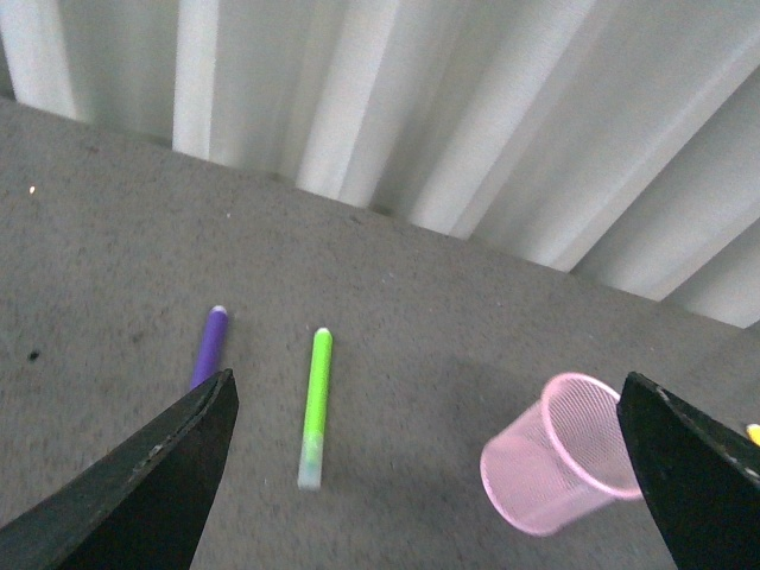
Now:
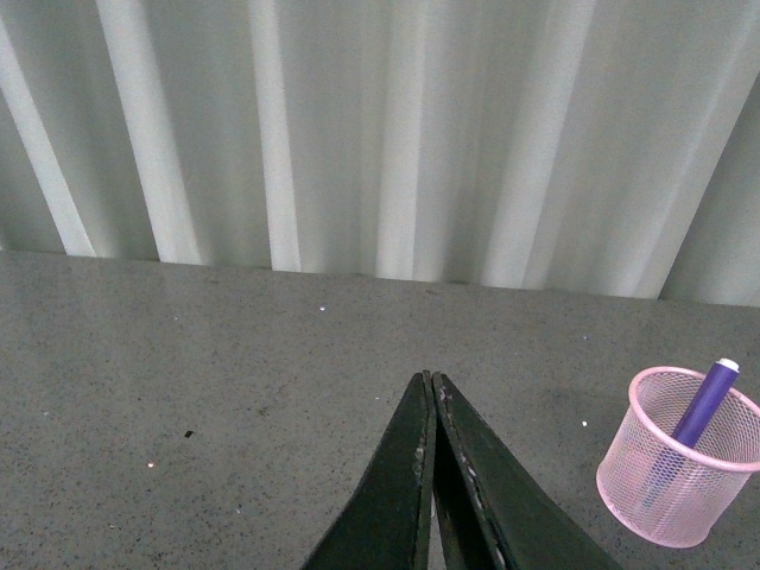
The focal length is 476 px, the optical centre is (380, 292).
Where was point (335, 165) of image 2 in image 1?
[274, 40]
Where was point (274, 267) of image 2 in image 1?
[176, 147]
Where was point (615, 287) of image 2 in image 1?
[537, 254]
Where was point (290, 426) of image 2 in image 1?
[169, 362]
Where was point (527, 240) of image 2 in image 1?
[469, 188]
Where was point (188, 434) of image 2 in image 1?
[33, 355]
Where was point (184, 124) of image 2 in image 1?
out of view
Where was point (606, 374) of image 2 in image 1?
[510, 348]
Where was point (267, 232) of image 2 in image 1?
[172, 100]
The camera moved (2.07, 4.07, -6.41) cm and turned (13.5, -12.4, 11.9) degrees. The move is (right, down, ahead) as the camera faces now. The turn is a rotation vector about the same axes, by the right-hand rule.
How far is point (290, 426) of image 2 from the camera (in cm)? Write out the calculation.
In image 1: (169, 362)
Lens distortion: small
Corrected for the turn = (169, 362) rotated by (-13.5, 12.4, -11.9) degrees = (302, 507)
Parallax in y = 507 - 426 = 81 px
Pixels from centre = 507 - 292 = 215 px
Depth = (focal length × move down - pixels from centre × move ahead) / parallax = (476 × 4.07 - 215 × (-6.41)) / 81 = (1937.32 - (-1378.15)) / 81 = 3315.47 / 81 = 40.9 cm
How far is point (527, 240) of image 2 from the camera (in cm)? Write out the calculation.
In image 1: (469, 188)
Lens distortion: small
Corrected for the turn = (469, 188) rotated by (-13.5, 12.4, -11.9) degrees = (564, 271)
Parallax in x = 564 - 527 = 37 px
Pixels from centre = 564 - 380 = 184 px
Depth = (focal length × move right - pixels from centre × move ahead) / parallax = (476 × 2.07 - 184 × (-6.41)) / 37 = (985.32 - (-1179.44)) / 37 = 2164.76 / 37 = 58.5 cm
